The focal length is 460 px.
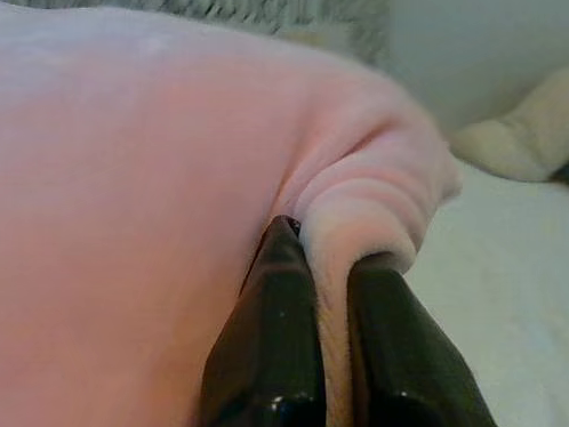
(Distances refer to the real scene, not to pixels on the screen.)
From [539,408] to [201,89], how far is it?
0.499 meters

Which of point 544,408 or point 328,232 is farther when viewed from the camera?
point 544,408

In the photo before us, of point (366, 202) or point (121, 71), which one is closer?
point (366, 202)

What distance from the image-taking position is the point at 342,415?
0.211 feet

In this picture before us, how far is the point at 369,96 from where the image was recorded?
0.399ft

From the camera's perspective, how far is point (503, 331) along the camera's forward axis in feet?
1.908

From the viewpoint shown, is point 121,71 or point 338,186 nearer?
point 338,186

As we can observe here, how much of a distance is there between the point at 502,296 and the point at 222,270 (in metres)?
0.659

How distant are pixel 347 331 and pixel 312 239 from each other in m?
0.018

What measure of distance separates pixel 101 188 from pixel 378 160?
0.062 meters

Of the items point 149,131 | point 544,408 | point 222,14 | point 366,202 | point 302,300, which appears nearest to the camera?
point 302,300

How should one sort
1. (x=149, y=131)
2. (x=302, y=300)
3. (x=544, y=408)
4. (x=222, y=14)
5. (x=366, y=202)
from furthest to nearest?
(x=222, y=14) > (x=544, y=408) > (x=149, y=131) > (x=366, y=202) > (x=302, y=300)

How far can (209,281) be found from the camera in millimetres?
95

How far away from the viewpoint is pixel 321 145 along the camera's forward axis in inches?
4.42

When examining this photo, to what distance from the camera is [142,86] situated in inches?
4.67

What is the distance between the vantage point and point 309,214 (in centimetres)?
9.1

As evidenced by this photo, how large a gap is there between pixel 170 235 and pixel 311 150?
0.039 metres

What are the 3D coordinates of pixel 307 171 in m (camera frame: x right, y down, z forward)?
(0.005, -0.010, 0.108)

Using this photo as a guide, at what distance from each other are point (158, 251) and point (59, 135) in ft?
0.123

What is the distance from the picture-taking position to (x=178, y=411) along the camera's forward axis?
0.229 ft

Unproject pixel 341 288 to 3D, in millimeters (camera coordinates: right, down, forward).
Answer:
(9, 12, 72)

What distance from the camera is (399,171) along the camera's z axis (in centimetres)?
10.5

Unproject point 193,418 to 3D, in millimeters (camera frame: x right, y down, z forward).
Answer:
(-13, 30, 68)
